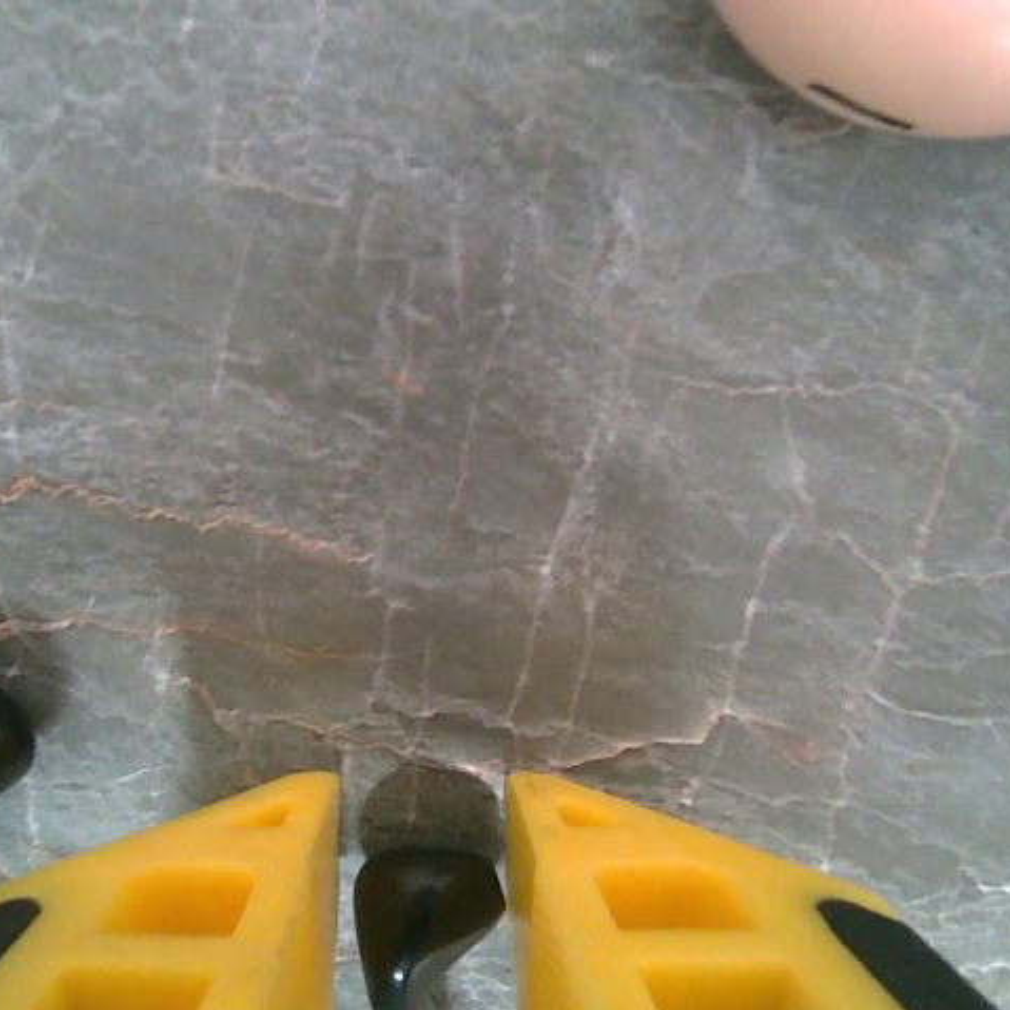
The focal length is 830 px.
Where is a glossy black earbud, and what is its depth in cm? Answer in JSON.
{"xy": [426, 901], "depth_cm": 8.6}
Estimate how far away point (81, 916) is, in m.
0.062
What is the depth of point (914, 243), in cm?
7.4
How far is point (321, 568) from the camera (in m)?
0.085
